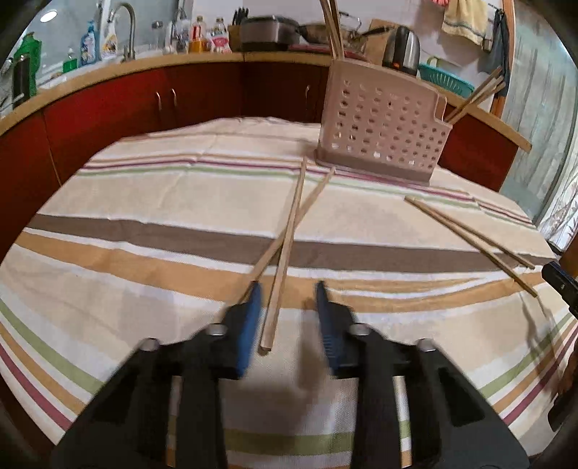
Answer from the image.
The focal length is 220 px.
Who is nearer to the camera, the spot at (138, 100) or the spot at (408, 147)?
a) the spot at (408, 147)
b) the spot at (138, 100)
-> a
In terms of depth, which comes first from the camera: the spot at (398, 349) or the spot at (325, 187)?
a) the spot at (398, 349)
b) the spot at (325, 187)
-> a
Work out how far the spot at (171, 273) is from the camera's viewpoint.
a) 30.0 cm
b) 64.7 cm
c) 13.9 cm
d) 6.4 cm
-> c
